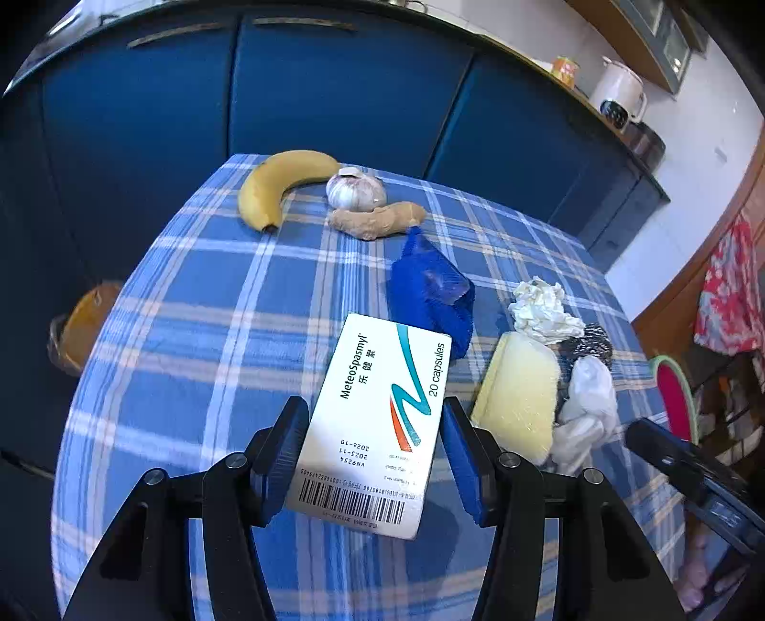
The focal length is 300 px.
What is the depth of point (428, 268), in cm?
18.6
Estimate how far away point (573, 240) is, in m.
0.398
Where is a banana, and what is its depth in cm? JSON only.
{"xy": [288, 169], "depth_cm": 24.0}
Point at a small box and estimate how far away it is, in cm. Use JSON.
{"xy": [362, 471], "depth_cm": 9.6}
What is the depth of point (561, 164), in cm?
56.6
